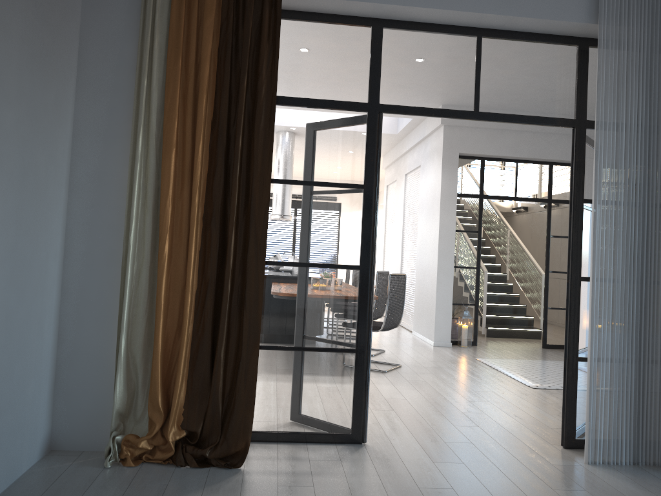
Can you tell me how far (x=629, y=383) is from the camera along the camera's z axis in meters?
3.47

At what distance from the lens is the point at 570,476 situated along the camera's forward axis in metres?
3.20

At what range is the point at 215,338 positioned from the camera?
322cm

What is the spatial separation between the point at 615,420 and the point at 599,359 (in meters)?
0.38

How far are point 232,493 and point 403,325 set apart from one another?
7334mm

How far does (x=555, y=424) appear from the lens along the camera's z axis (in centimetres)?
426

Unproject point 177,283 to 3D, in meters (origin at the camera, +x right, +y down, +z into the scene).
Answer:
(-0.86, 0.28, 3.21)

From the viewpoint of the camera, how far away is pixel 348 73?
144 inches

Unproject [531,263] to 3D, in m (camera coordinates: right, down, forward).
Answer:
(3.44, 0.53, 9.79)

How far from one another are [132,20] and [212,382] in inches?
83.4

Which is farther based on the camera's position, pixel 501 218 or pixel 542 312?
pixel 501 218

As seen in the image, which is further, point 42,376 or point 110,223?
point 110,223

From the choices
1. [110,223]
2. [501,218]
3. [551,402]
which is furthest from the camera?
[501,218]

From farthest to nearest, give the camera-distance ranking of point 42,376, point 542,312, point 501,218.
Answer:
point 501,218 > point 542,312 > point 42,376

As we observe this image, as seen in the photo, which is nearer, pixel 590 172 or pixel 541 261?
pixel 590 172

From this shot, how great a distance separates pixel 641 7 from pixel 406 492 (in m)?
3.22

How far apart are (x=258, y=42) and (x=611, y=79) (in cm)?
218

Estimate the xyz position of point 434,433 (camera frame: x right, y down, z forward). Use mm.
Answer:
(708, 1359, 3889)

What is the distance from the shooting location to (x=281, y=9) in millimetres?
3269

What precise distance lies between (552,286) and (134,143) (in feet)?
22.2

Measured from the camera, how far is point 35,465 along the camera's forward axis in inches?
116

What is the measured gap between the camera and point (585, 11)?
3592 mm

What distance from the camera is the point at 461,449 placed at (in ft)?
11.8
